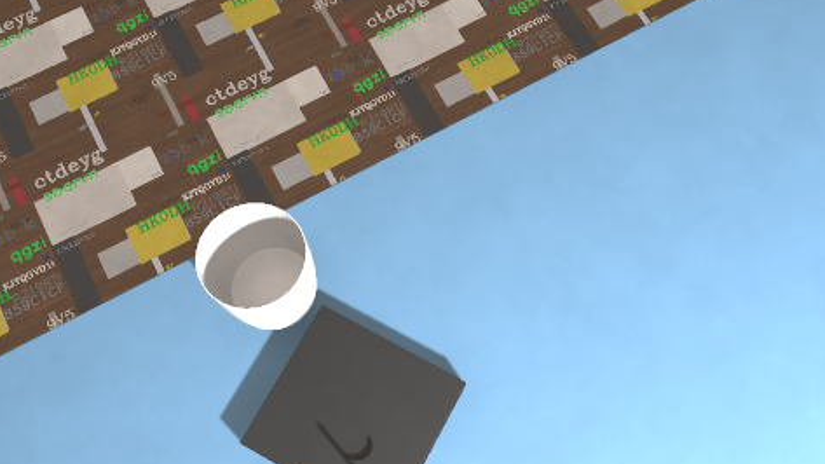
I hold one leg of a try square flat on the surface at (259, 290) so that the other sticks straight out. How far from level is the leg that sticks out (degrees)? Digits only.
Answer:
90
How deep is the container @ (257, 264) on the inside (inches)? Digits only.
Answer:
5
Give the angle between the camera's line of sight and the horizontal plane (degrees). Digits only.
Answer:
71
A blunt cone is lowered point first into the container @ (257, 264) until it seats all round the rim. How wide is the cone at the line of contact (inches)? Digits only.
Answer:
4
